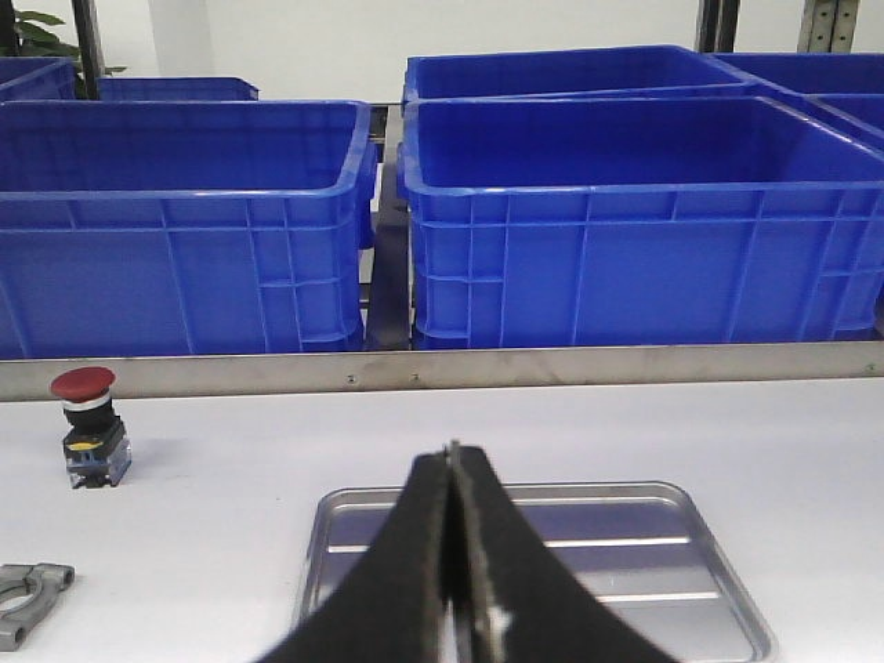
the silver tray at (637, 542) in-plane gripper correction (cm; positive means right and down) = +11.6, +19.6
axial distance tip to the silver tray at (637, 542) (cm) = 23.1
